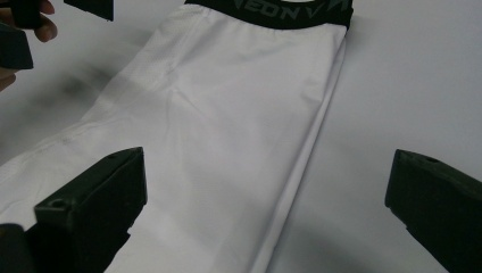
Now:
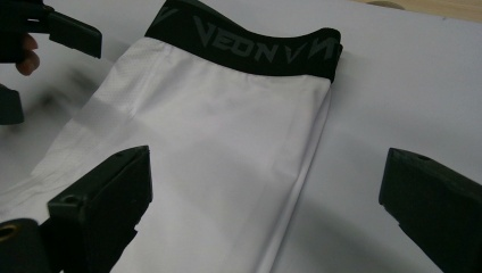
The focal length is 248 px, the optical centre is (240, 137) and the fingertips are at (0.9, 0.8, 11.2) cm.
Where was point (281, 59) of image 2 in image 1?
[303, 16]
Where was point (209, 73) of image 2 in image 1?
[242, 30]
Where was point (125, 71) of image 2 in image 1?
[168, 30]
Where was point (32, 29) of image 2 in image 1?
out of view
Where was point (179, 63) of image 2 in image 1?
[215, 22]
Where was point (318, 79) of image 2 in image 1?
[337, 26]
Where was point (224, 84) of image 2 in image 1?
[254, 39]
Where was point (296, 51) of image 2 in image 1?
[316, 9]
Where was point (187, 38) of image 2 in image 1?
[222, 2]
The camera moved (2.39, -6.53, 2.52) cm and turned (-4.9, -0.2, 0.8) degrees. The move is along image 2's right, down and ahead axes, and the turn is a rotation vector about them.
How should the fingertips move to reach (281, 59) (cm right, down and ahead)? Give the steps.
Match in image 1: (303, 16)
Lens distortion: small
With the camera's turn undone = (303, 16) rotated by (4.9, 0.2, -0.8) degrees = (305, -13)
Shift in y = -13 − 59 = -72 px
Pixels from centre = -13 − 137 = -150 px
Depth = (focal length × move down − pixels from centre × move ahead) / shift = (248 × (-6.53) − (-150) × 2.52) / (-72) = (-1619.44 − (-378)) / (-72) = -1241.44 / (-72) = 17.2 cm
Right of the camera = (x − centre x) × depth / focal length = (281 − 240) × 17.2 / 248 = 2.8 cm
Down from the camera = (y − centre y) × depth / focal length = (59 − 137) × 17.2 / 248 = -5.4 cm
From the fingertips = (right, down, depth) − fingertips = (2.8, -5.4, 17.2) − (0.9, 0.8, 11.2) = (1.9, -6.2, 6.0) cm
Would the fingertips close on that exact spot? no
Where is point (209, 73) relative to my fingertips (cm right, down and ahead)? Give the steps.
Match in image 1: (242, 30)
Lens distortion: small
With the camera's turn undone = (242, 30) rotated by (4.9, 0.2, -0.8) degrees = (241, 4)
Shift in y = 4 − 73 = -69 px
Pixels from centre = 4 − 137 = -133 px
Depth = (focal length × move down − pixels from centre × move ahead) / shift = (248 × (-6.53) − (-133) × 2.52) / (-69) = (-1619.44 − (-335.16)) / (-69) = -1284.28 / (-69) = 18.6 cm
Right of the camera = (x − centre x) × depth / focal length = (209 − 240) × 18.6 / 248 = -2.3 cm
Down from the camera = (y − centre y) × depth / focal length = (73 − 137) × 18.6 / 248 = -4.8 cm
From the fingertips = (right, down, depth) − fingertips = (-2.3, -4.8, 18.6) − (0.9, 0.8, 11.2) = (-3.2, -5.6, 7.4) cm
Would the fingertips close on that exact spot? no
